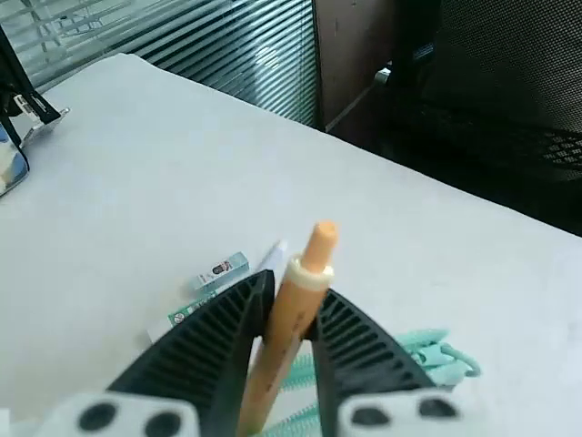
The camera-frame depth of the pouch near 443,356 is 36.5 centimetres.
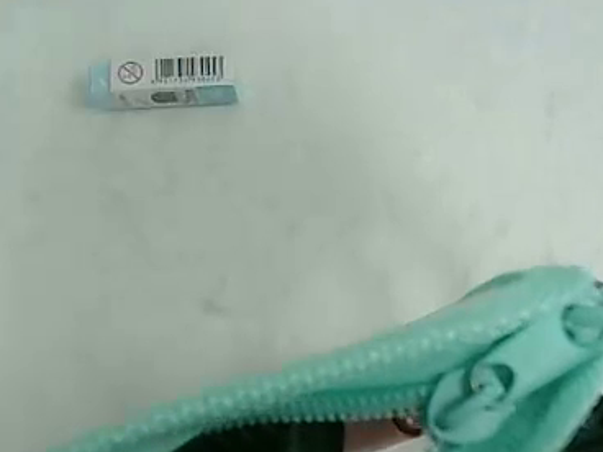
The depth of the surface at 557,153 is 28.9 centimetres.
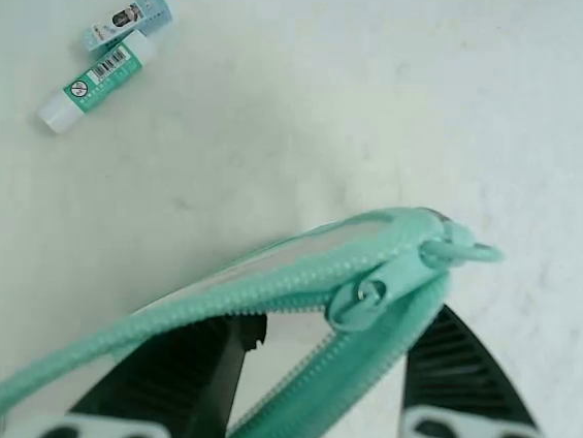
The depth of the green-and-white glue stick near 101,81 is 27.3 centimetres.
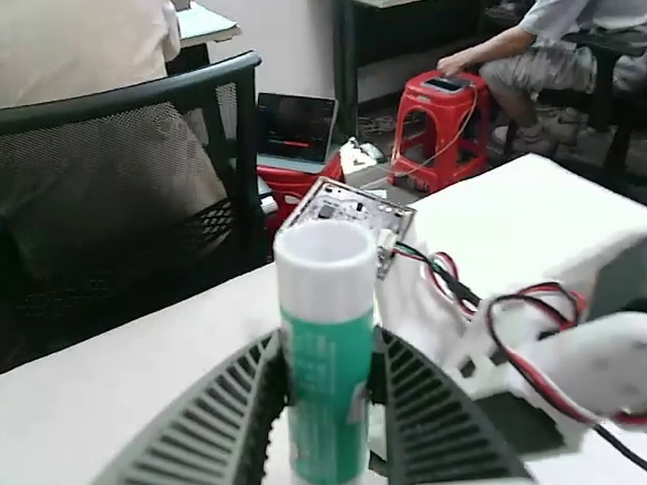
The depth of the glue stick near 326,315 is 11.0 centimetres.
